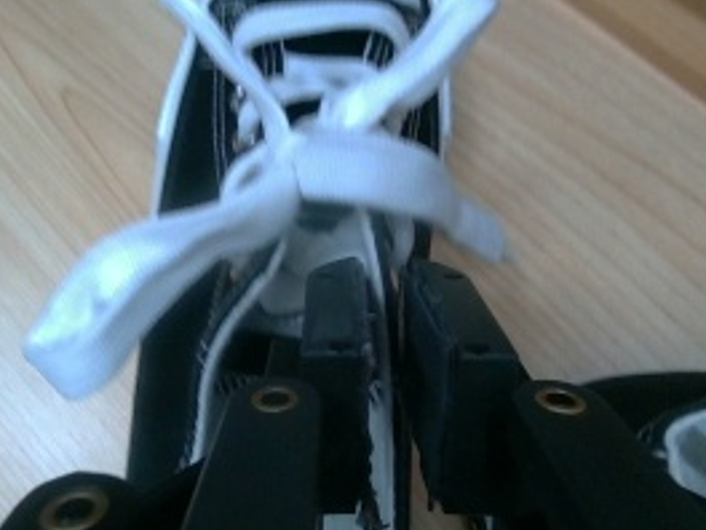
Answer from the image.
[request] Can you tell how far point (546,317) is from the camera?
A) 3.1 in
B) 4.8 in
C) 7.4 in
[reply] C) 7.4 in
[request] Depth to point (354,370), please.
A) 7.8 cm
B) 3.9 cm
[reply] A) 7.8 cm
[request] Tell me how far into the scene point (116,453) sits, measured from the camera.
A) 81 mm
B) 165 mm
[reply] B) 165 mm
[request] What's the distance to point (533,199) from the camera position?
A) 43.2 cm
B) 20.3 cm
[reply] B) 20.3 cm
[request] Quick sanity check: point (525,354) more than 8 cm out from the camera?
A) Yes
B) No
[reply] A) Yes
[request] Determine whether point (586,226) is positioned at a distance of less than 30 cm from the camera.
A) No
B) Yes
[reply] B) Yes
